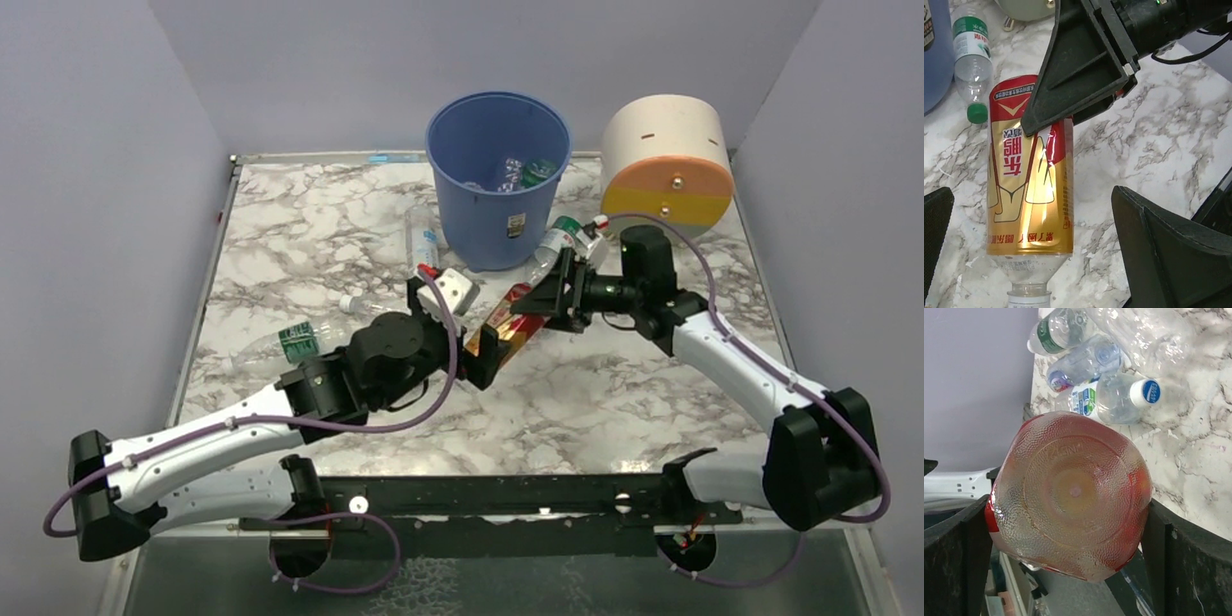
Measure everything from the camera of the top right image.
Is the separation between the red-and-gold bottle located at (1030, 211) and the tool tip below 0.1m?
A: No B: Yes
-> B: Yes
